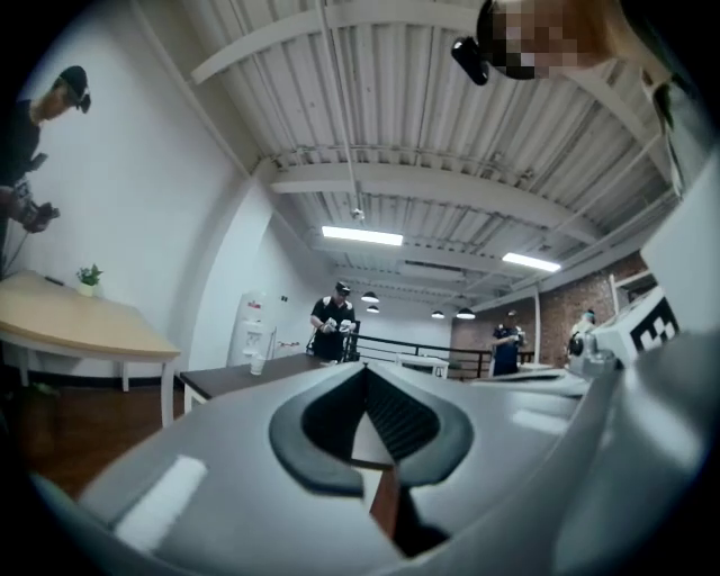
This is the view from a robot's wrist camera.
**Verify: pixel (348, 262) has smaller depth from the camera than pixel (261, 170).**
nope

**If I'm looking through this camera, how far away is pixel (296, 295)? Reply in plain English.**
Pixel (296, 295) appears at a camera distance of 3.43 m.

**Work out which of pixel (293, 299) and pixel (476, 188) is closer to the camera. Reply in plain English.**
From the camera's viewpoint, the closer of pixel (293, 299) and pixel (476, 188) is pixel (476, 188).

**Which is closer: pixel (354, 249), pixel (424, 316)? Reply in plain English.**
Comparing pixel (354, 249) with pixel (424, 316), the nearer to the camera is pixel (354, 249).

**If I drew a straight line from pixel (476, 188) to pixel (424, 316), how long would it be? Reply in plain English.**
Measured point to point, pixel (476, 188) and pixel (424, 316) are 4.18 m apart.

